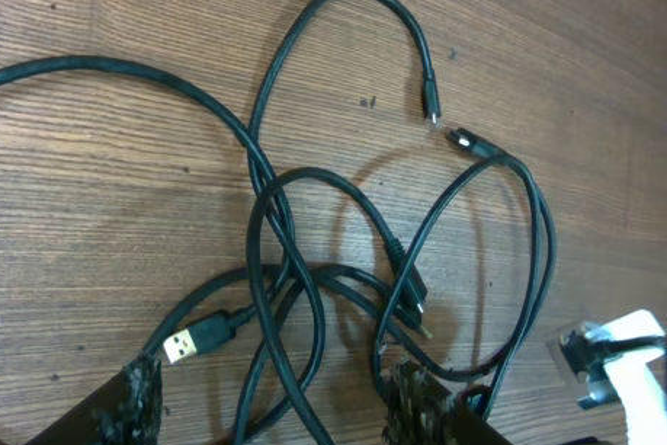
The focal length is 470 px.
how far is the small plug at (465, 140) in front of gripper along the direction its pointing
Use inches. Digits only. 8.6
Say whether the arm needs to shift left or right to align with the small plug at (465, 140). right
